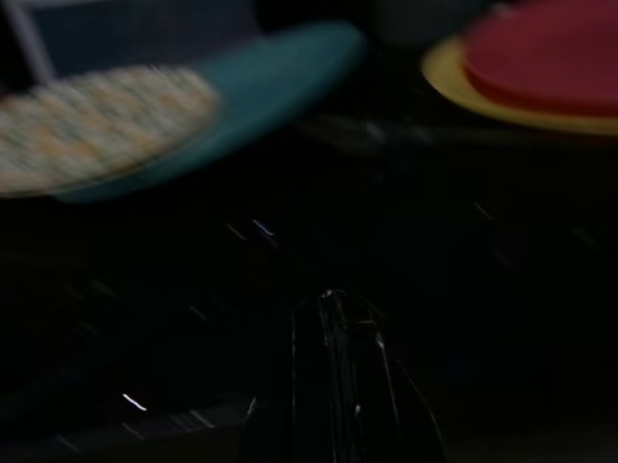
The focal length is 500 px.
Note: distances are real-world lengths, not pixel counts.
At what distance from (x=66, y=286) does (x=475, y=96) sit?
25.4cm

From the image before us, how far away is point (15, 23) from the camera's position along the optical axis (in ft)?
1.458

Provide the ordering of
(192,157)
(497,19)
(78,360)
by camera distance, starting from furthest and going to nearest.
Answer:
1. (497,19)
2. (192,157)
3. (78,360)

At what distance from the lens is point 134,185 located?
0.889 ft

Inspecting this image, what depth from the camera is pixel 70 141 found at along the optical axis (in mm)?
291

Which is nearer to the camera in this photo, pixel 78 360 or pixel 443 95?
pixel 78 360

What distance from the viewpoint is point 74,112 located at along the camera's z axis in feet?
1.027

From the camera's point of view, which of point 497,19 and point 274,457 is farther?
point 497,19

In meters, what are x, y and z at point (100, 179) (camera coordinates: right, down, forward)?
(-0.113, -0.028, 0.266)

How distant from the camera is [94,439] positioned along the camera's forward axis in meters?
0.172

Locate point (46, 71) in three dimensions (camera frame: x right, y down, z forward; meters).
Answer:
(-0.246, -0.150, 0.460)

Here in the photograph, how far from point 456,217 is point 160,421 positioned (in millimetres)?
158

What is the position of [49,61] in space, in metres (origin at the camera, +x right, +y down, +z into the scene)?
(-0.242, -0.158, 0.458)

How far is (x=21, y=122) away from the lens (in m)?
0.308

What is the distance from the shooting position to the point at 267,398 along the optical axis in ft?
0.240

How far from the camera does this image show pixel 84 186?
268 mm

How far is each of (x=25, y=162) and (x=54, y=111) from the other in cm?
5.1

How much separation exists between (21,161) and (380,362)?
0.908ft

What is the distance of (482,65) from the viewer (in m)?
0.340

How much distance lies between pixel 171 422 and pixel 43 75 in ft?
1.360

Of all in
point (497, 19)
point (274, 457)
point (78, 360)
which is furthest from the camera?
point (497, 19)

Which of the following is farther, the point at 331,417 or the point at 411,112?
the point at 411,112

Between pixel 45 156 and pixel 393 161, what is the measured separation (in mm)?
201
